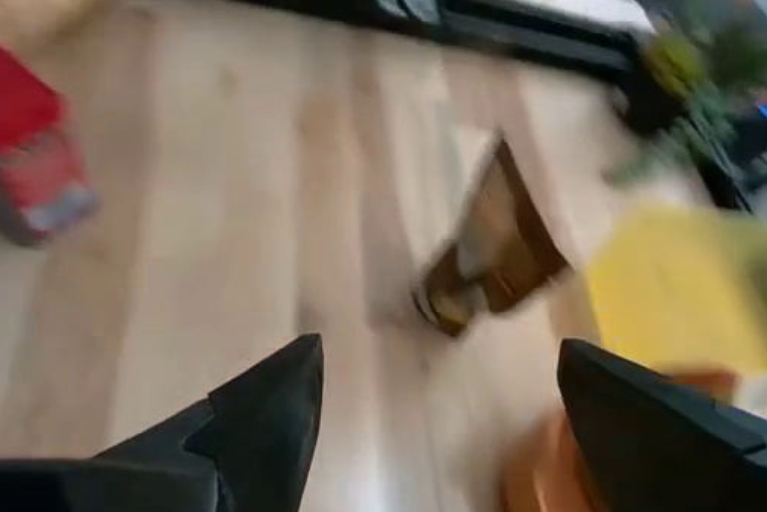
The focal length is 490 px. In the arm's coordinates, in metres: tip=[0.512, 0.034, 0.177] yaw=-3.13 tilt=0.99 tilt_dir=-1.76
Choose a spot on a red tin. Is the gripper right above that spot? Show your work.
Red tin: at (2, 126)
Spot straight below the gripper: (322, 494)
Gap right in the picture: about -0.161 m
Gap up in the picture: about 0.118 m
Picture right, in the arm's axes = (cos(yaw), sin(yaw)) = (cos(-3.13), sin(-3.13)) = (-1.000, -0.012)
Picture up, in the arm's axes = (-sin(yaw), cos(yaw)) = (0.012, -1.000)
Move = gap right * picture right + gap up * picture up = -0.161 * (-1.000, -0.012) + 0.118 * (0.012, -1.000) = (0.162, -0.116) m
Target = tip + move = (0.512, 0.034) + (0.162, -0.116) = (0.674, -0.082) m
Distance to move = sqrt(0.162^2 + (-0.116)^2) = 0.199 m
Lined up (within 0.02 m)? 0.199 >= 0.02, so no
